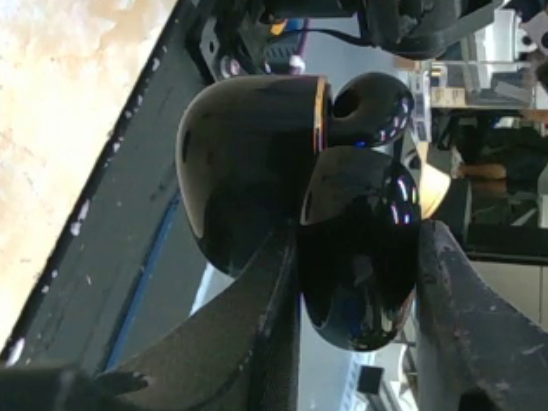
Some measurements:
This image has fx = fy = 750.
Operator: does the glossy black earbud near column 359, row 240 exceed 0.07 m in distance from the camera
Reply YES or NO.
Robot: YES
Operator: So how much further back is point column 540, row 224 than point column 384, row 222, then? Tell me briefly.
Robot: 4.333 m behind.
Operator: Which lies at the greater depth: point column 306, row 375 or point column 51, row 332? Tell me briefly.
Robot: Point column 306, row 375 is further away.
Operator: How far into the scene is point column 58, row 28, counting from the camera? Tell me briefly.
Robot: Estimated at 0.319 m.
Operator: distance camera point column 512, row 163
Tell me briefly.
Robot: Estimated at 4.646 m.
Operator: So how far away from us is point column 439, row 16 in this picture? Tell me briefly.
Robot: The camera is 0.425 m from point column 439, row 16.
